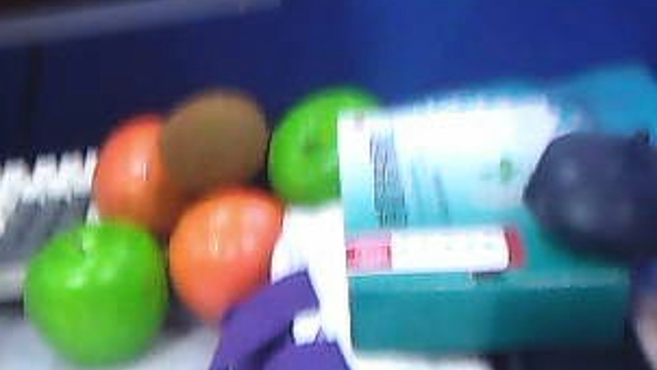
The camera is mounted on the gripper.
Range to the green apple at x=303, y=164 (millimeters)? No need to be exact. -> 554mm
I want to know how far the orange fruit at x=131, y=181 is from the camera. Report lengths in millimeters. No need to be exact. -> 591mm
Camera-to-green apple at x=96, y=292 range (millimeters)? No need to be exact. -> 526mm
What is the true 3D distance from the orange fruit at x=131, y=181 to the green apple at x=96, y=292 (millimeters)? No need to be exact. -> 86mm
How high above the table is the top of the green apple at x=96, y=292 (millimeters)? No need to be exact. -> 65mm
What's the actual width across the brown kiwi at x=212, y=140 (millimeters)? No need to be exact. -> 62mm
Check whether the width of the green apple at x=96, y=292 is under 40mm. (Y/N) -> N
